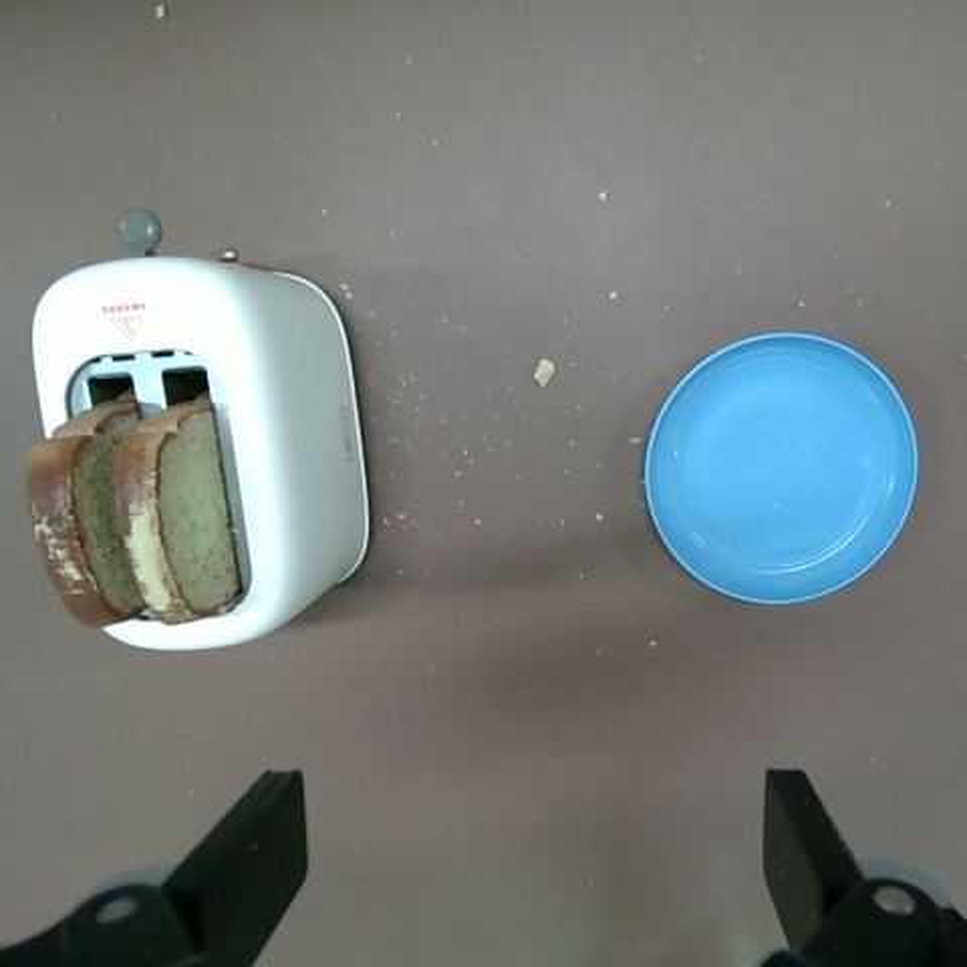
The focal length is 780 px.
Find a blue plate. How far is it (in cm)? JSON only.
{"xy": [778, 478], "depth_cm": 58.4}
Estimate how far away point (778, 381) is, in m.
0.57
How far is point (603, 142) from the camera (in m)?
0.55
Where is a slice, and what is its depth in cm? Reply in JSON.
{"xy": [71, 464], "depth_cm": 36.3}
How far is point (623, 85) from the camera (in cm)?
54.0
